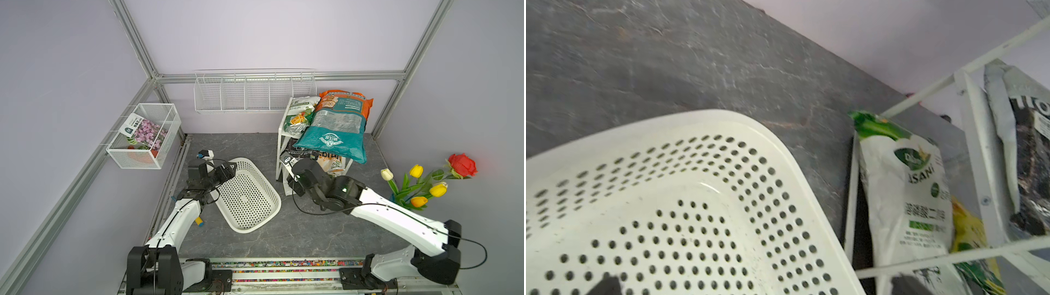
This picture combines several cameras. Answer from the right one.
With a tolerance of 20 millimeters, is the gripper pointed at the perforated basket @ [688, 120]? Answer yes or no.
Answer:
No.
Estimate how much forward motion is left before the fingertips draw level with the perforated basket @ [688, 120]. Use mm. Number only.
Answer:
147
